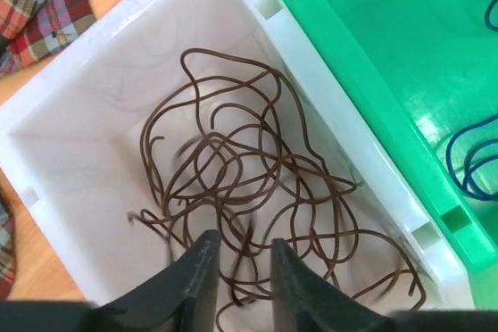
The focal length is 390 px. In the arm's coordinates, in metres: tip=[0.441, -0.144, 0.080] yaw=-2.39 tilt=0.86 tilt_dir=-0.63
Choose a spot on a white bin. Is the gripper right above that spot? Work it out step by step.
White bin: at (62, 131)
Going straight down, the gripper lands at: (266, 228)
Offset right in the image ≈ -0.078 m
Offset up in the image ≈ 0.044 m
Image right, in the arm's axes = (cos(yaw), sin(yaw)) = (cos(-2.39), sin(-2.39)) = (-0.731, -0.683)
Image up, in the arm's axes = (-sin(yaw), cos(yaw)) = (0.683, -0.731)
Move = offset right × image right + offset up × image up = -0.078 × (-0.731, -0.683) + 0.044 × (0.683, -0.731) = (0.087, 0.021) m
New position = tip + move = (0.441, -0.144) + (0.087, 0.021) = (0.528, -0.123) m
Distance to move = √(0.087² + 0.021²) = 0.089 m
Lined up (within 0.02 m)? 0.089 ≥ 0.02, so no
